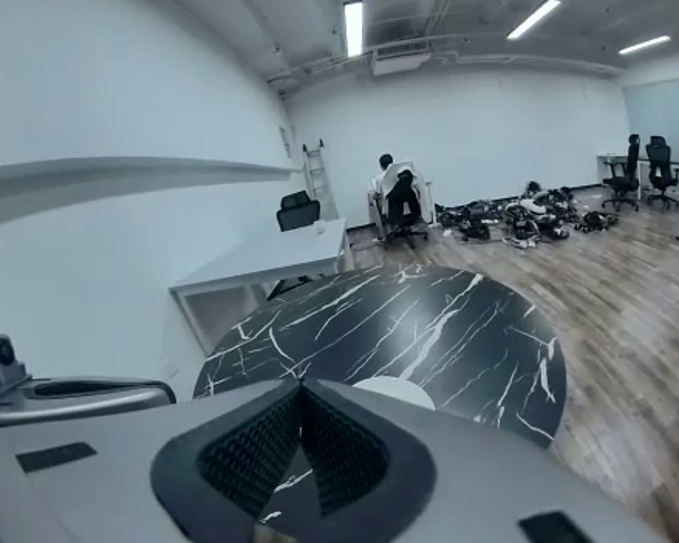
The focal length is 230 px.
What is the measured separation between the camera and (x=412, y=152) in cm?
401.9

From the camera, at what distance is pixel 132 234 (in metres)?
0.92

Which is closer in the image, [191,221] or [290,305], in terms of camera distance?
[290,305]

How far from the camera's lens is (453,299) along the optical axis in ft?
1.89

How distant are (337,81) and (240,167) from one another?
3111mm

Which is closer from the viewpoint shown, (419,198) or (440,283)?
(440,283)

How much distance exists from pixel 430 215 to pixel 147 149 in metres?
2.90

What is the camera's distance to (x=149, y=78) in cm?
87.7

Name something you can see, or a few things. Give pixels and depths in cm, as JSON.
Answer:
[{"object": "plate", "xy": [401, 392], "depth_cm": 35.8}]

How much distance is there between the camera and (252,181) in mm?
2414

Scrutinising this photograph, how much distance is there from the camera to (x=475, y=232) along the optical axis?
290.9 cm

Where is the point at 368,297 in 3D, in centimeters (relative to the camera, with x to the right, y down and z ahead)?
(8.5, 7.6, 67.9)

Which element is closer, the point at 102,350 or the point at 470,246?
the point at 102,350

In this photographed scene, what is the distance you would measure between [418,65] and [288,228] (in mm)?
3767

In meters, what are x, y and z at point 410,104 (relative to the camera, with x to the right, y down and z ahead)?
(1.398, -3.025, 3.727)

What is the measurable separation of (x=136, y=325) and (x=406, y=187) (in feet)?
9.43

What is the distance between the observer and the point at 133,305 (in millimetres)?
893

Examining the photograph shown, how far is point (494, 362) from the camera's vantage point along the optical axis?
368 mm
